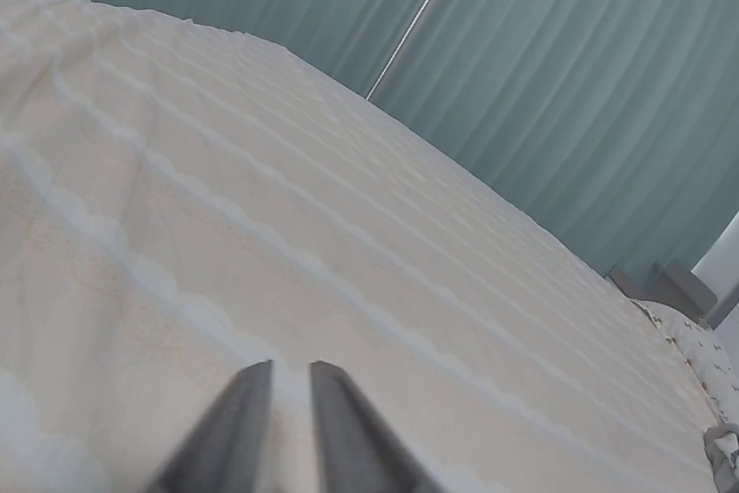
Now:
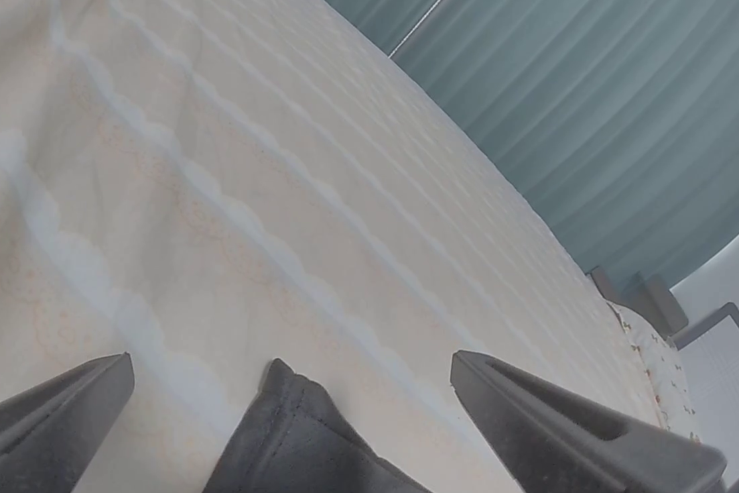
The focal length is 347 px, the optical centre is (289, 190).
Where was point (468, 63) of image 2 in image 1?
[447, 88]
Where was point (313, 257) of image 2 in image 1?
[299, 348]
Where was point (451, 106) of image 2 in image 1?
[439, 135]
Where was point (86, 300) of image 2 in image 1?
[10, 450]
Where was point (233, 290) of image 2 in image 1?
[196, 414]
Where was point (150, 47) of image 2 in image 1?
[96, 128]
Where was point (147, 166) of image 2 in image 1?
[84, 271]
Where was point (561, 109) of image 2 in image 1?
[548, 116]
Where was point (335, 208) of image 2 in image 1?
[322, 279]
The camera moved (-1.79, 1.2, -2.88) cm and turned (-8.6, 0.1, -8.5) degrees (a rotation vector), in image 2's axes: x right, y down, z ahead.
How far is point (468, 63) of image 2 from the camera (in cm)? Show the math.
Same point in image 1: (447, 88)
Lens distortion: too large to triangulate
Estimated depth ~ 119.4 cm
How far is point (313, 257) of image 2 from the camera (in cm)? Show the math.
Same point in image 1: (299, 348)
Lens distortion: too large to triangulate
Estimated depth ~ 18.8 cm
